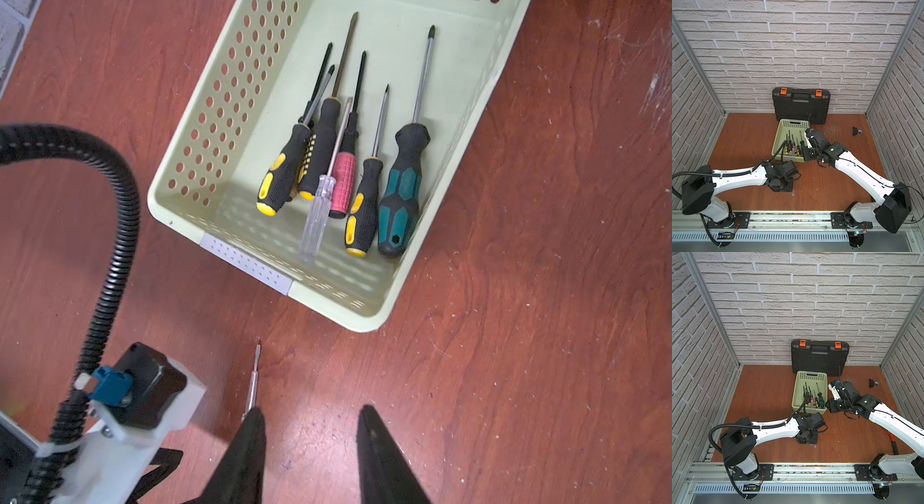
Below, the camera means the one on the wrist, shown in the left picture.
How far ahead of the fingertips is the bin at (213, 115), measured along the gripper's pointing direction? About 23.5 cm.
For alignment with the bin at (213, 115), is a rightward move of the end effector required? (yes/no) no
